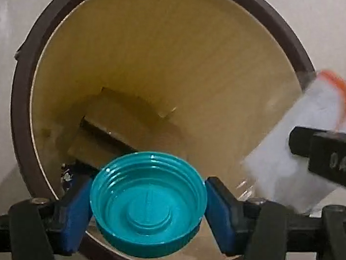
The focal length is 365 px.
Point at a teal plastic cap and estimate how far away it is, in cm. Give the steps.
Position in the image: (150, 203)
Opposite edges: (148, 151), (148, 258)
Size in pixels = 258 - 151 = 107 px
Real size: about 4.1 cm
Distance = focal length * real size / size in pixels = 365 * 4.1 / 107 = 14.0 cm
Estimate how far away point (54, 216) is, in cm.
10.4
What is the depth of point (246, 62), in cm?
33.8
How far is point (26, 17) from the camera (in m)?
0.504
